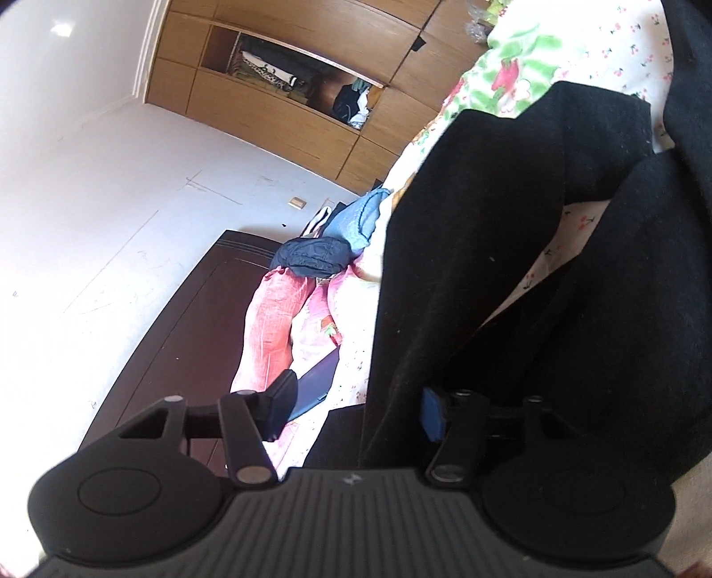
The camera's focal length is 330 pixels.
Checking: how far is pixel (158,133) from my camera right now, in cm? 189.2 centimeters.
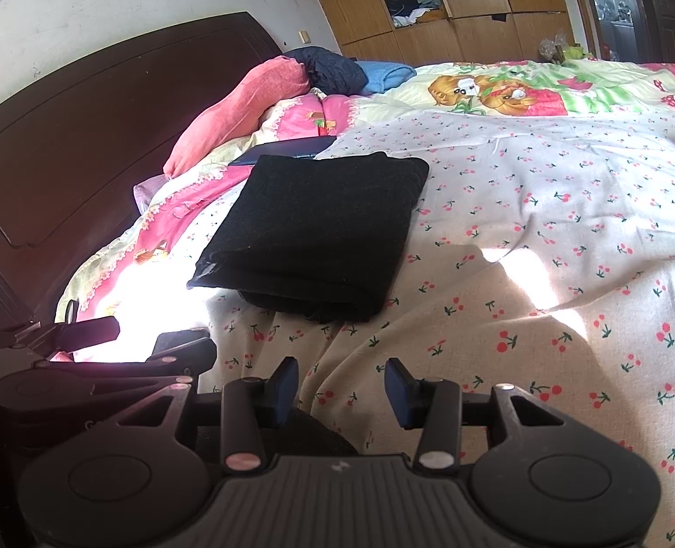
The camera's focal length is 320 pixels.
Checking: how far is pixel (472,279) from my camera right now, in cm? 22.2 centimeters.
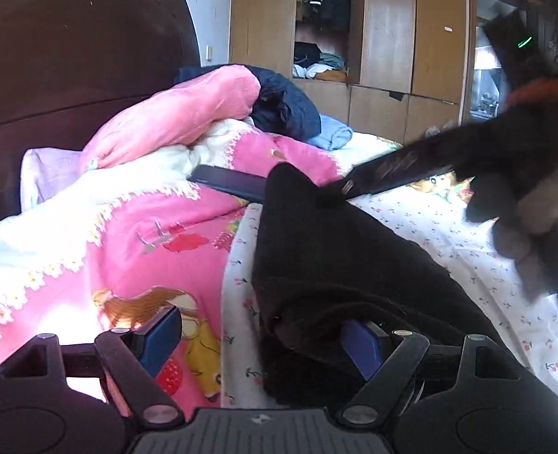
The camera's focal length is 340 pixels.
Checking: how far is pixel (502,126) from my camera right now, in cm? 16.0 centimeters.
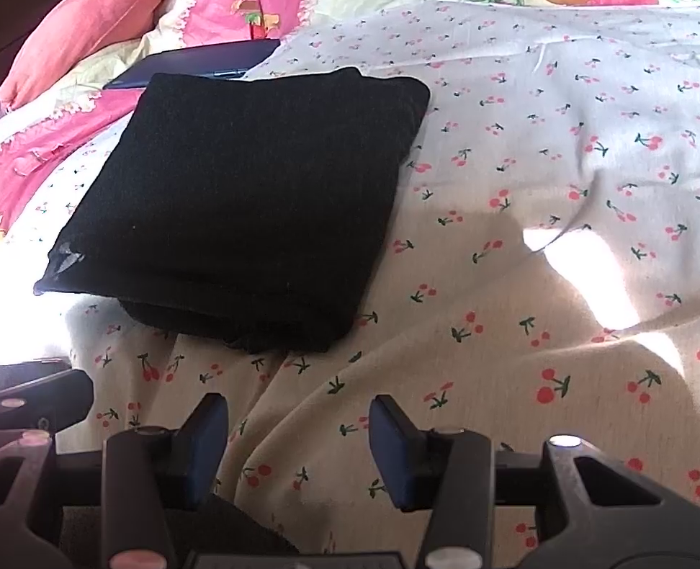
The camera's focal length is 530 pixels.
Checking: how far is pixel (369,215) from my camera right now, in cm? 28.3 centimeters.
